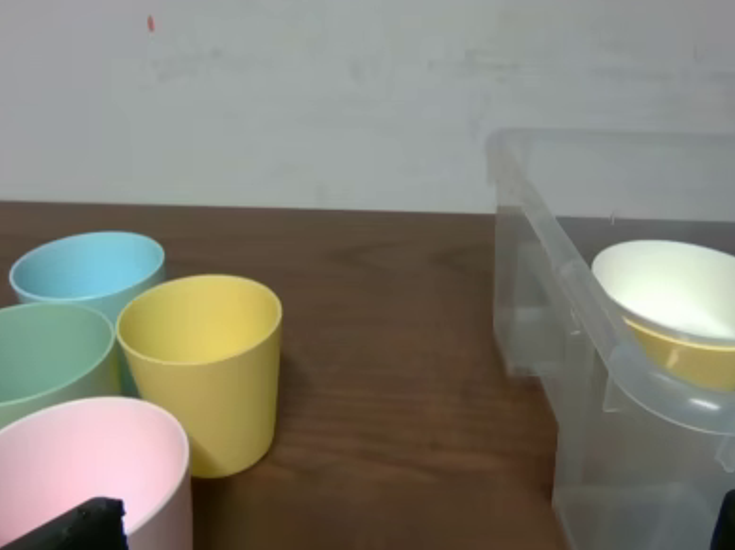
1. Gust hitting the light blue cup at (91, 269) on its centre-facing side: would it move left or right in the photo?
left
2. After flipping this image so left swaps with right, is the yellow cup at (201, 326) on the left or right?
right
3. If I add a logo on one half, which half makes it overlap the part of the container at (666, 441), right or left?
right
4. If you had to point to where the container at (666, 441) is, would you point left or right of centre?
right
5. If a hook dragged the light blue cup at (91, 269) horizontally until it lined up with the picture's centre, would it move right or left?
right
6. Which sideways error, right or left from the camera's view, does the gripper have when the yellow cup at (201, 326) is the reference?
right
